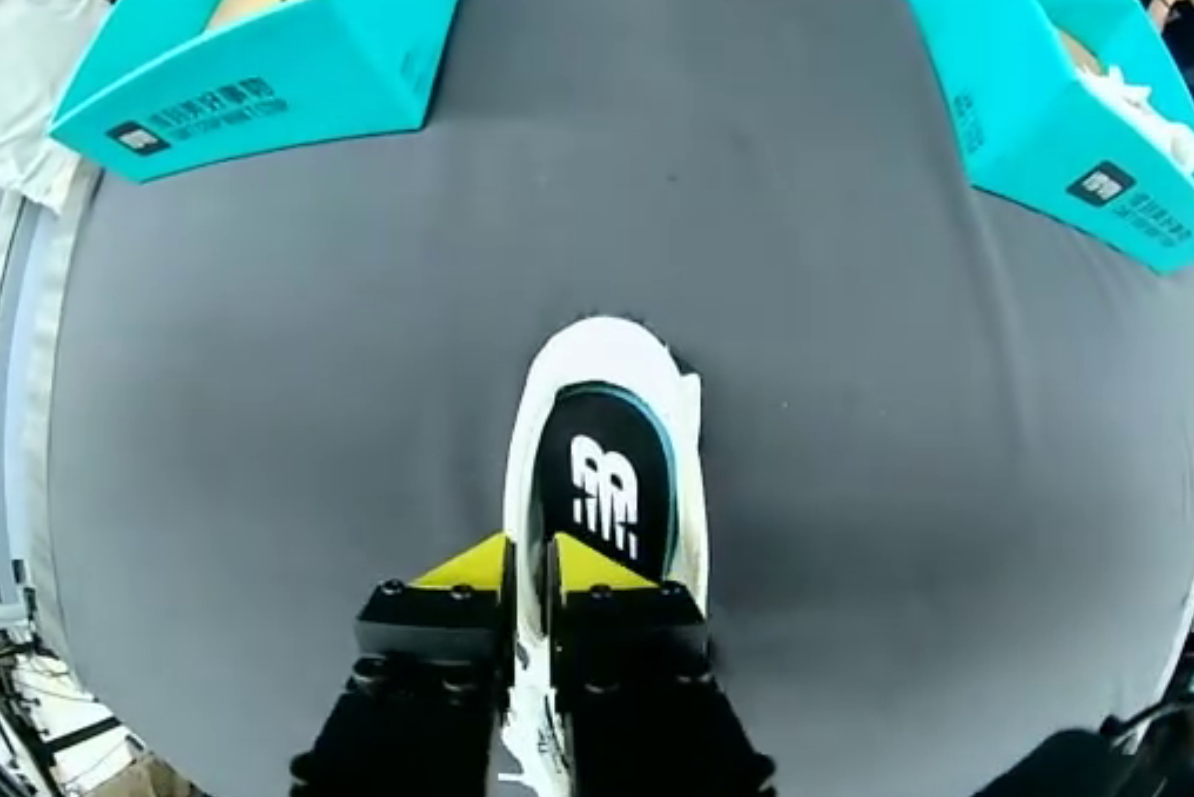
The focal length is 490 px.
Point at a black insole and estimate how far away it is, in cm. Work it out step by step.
Location: (605, 494)
Edges: (536, 467), (670, 491)
Apparent span = √((670 - 536)² + (491 - 467)²) = 136 px
True span ≈ 5.3 cm
Distance from the camera = focal length × true span / apparent span = 490 × 5.3 / 136 = 19.1 cm
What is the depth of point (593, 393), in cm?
18.1
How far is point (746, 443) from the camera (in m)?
0.248
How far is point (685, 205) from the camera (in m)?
0.271
